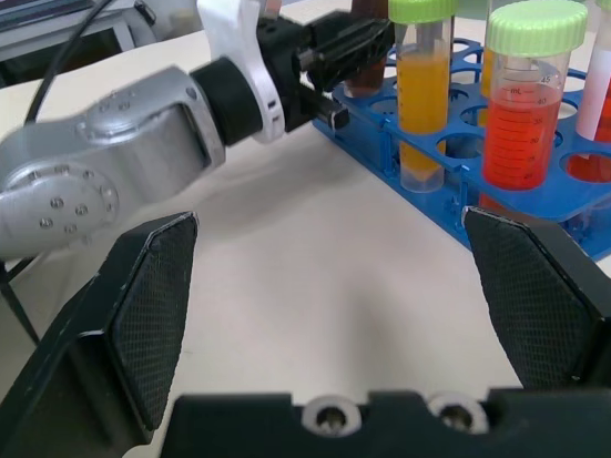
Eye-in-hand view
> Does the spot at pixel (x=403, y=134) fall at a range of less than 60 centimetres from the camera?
Yes
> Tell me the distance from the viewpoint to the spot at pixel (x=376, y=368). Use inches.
~7.5 inches
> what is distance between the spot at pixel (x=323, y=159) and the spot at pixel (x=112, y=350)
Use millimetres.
~287 millimetres
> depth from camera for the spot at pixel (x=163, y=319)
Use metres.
~0.079 metres
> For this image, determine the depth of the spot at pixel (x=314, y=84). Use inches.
~10.3 inches
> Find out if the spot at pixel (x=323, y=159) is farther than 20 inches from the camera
No
